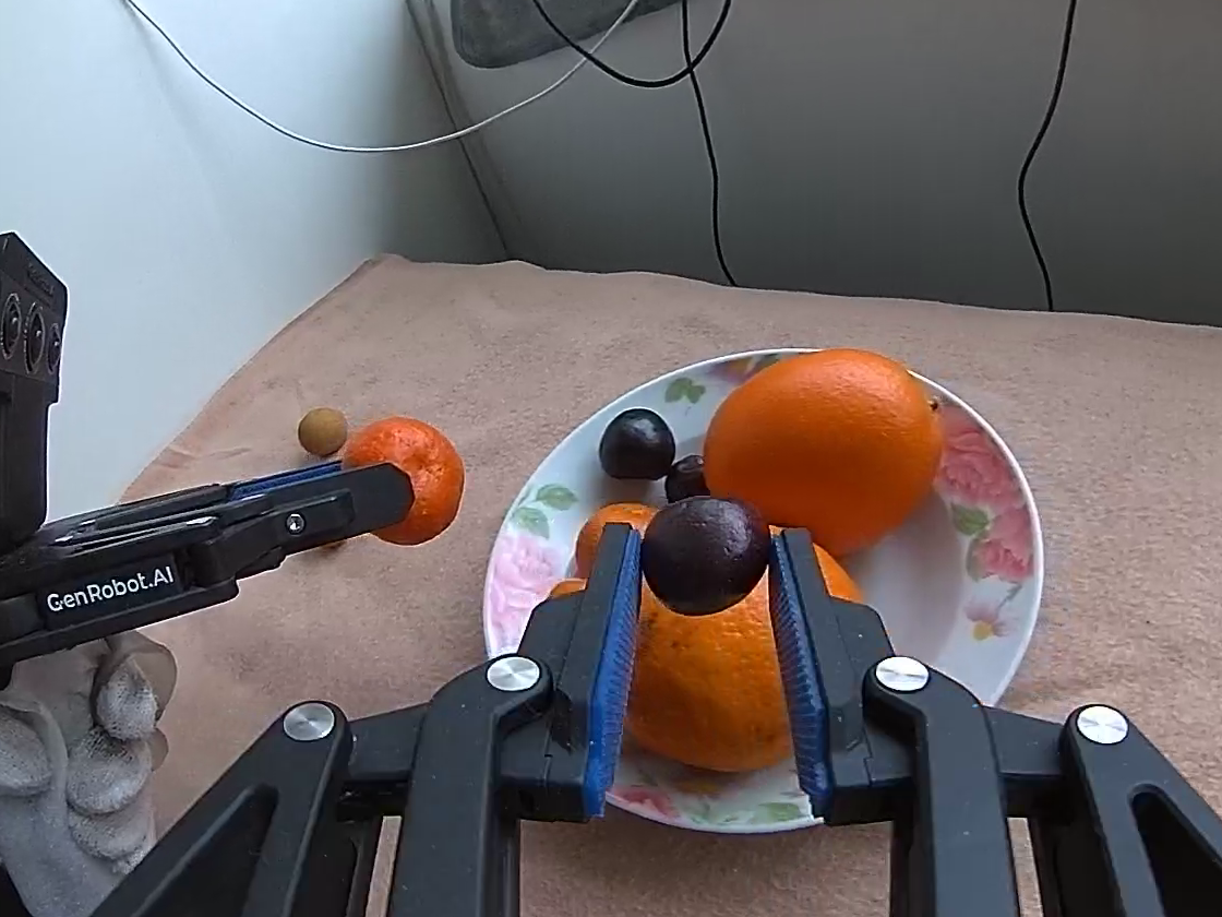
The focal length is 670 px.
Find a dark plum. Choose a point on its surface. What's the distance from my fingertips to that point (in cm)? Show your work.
Where the fingertips would meet: pixel (702, 560), depth: about 12.9 cm
Dark plum: pixel (705, 556), depth: about 11.7 cm
Forward = object depth - fingertip depth = 11.7 - 12.9 = -1.2 cm
Right of the fingertips: about 0.0 cm
Down from the fingertips: about -0.4 cm
Total distance = sqrt(forward^2 + right^2 + down^2) = sqrt((-1.2)^2 + 0.0^2 + (-0.4)^2) = 1.3 cm
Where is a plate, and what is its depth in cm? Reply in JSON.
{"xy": [1010, 539], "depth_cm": 18.4}
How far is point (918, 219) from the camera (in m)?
0.43
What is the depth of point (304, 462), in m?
0.34
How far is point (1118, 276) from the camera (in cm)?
38.3
